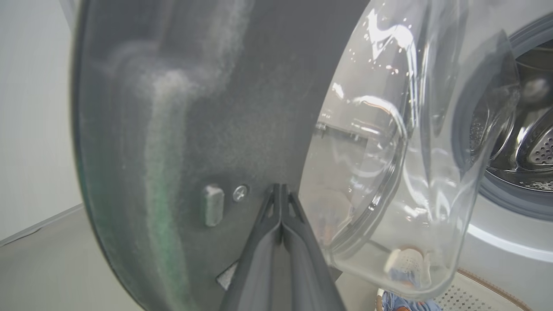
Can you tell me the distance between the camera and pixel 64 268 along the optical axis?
517 millimetres

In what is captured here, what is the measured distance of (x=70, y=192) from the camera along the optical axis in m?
0.607

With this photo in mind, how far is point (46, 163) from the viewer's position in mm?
561

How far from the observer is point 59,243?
1.848ft

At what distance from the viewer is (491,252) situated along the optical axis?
1.422 ft

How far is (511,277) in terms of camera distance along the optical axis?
0.413 metres

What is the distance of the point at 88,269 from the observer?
20.70 inches

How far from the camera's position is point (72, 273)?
0.511m
